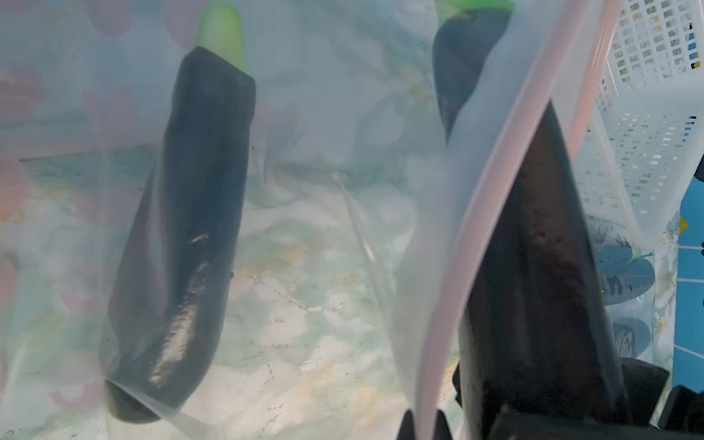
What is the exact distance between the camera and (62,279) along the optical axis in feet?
0.691

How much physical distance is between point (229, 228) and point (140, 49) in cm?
11.9

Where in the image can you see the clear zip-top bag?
[495, 153]

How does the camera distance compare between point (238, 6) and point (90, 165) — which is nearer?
point (90, 165)

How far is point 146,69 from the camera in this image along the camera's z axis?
22.2 centimetres

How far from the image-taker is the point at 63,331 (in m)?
0.211

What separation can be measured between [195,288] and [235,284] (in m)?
0.082

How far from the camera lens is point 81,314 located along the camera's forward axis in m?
0.214

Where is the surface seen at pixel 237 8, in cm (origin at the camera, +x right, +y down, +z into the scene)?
(-6.6, -12.1, 24.2)

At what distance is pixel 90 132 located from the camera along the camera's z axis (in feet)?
0.700

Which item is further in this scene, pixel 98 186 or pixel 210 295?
pixel 98 186

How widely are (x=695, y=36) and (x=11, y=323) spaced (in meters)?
0.615

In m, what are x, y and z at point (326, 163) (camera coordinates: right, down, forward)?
(-0.015, -0.037, 0.267)

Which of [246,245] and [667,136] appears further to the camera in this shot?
[667,136]

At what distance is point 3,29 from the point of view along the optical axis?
0.654 ft

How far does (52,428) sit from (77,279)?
6.8 centimetres

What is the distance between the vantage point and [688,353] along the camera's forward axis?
0.578 meters

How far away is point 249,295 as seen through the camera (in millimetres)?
249
